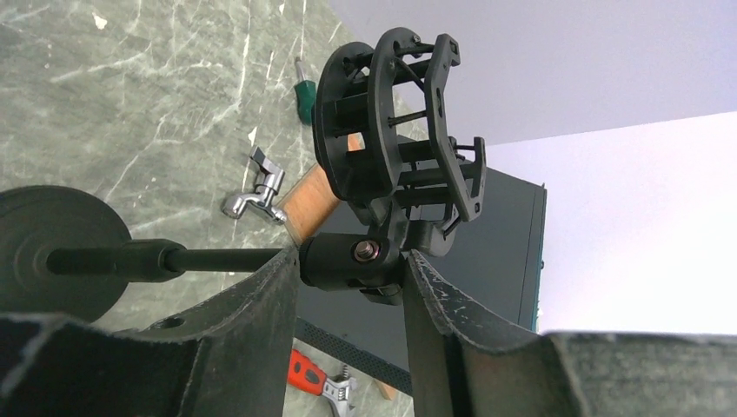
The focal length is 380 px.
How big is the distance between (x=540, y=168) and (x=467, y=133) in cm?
19.5

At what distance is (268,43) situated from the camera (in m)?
0.482

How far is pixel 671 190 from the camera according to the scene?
75.8 centimetres

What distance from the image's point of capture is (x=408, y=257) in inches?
5.22

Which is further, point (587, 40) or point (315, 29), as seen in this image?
point (587, 40)

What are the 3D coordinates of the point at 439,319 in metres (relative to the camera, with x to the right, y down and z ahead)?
(0.015, 0.023, 0.080)

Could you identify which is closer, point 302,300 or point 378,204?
point 378,204

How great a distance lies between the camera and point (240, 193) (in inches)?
16.39

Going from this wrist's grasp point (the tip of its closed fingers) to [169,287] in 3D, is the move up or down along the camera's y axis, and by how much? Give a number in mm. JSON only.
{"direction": "down", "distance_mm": 54}

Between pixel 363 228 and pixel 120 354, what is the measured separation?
1.532 feet

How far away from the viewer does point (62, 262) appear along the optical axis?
0.825 feet

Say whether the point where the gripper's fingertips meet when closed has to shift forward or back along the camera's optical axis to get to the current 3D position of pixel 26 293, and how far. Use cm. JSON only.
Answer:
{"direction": "forward", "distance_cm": 10.0}

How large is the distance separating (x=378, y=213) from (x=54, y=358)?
4.38 inches

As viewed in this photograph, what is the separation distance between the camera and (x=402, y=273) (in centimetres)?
13.8

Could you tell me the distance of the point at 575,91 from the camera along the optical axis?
0.748 m

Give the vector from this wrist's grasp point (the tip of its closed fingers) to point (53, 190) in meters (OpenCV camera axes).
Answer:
(-0.220, -0.032, 0.118)

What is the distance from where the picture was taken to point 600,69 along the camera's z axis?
0.687m

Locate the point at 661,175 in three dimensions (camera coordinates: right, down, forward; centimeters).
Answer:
(61.4, -7.3, 77.4)

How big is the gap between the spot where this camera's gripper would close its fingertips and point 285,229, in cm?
35.4

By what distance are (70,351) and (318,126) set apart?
0.102 metres

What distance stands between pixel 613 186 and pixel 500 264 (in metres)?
0.496

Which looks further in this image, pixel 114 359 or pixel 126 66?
pixel 126 66

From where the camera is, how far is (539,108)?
0.813m

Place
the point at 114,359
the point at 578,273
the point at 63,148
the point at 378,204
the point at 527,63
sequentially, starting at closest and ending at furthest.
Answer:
the point at 114,359, the point at 378,204, the point at 63,148, the point at 527,63, the point at 578,273

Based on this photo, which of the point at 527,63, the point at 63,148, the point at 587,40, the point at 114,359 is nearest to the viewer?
the point at 114,359

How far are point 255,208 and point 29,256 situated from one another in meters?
0.221

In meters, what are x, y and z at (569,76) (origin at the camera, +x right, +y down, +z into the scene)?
(0.385, -0.257, 0.708)
